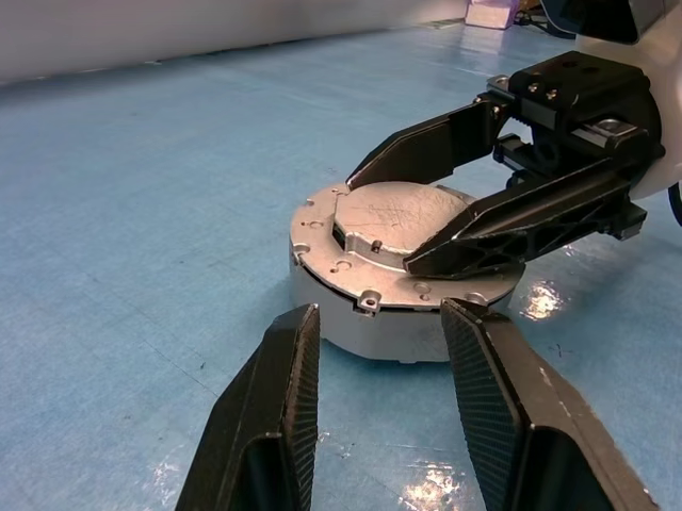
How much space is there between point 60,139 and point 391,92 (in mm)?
329

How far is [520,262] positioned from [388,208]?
0.177 ft

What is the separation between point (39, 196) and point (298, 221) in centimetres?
18.2

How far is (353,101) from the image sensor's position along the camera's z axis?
43.2cm

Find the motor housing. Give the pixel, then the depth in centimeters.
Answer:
(400, 303), 13.5 centimeters

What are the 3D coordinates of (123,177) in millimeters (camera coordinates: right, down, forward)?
(-143, -55, 271)

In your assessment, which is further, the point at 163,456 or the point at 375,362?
the point at 375,362

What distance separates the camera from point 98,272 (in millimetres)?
200

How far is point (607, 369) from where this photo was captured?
0.170 meters

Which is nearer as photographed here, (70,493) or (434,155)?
(70,493)

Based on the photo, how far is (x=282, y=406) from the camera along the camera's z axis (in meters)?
0.064

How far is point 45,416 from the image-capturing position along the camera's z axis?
143mm

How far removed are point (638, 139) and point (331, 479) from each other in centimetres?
14.3

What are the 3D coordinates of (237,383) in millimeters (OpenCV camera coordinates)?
(-18, 21, 71)

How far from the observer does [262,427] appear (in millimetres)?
60

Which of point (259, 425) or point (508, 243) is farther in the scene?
point (508, 243)

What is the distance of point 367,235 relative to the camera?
0.497 ft

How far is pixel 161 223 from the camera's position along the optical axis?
233 millimetres
